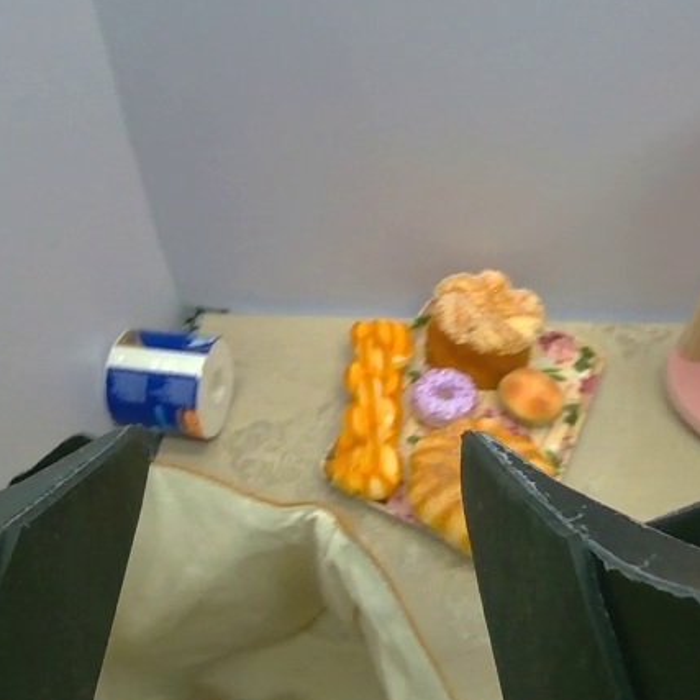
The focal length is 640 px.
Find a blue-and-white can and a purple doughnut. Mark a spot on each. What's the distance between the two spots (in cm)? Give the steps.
Blue-and-white can: pixel (171, 382), depth ≈ 61.7 cm
Purple doughnut: pixel (441, 395), depth ≈ 66.2 cm
Difference across the image ≈ 26.9 cm
Depth difference = 66.2 − 61.7 = 4.5 cm
Straight-line distance = √(difference across the image² + depth difference²) = √(26.9² + 4.5²) = 27.3 cm
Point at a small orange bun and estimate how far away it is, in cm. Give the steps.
Position in the image: (531, 395)
Opposite edges: (507, 374), (553, 420)
Apparent size = √((553 − 507)² + (420 − 374)²) = 65 px
True size ≈ 6.5 cm
Distance from the camera = focal length × true size / apparent size = 640 × 6.5 / 65 = 64.0 cm
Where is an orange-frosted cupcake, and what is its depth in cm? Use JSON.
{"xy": [482, 323], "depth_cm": 65.6}
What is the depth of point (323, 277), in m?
0.783
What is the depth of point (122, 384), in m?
0.624
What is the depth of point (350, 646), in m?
0.519
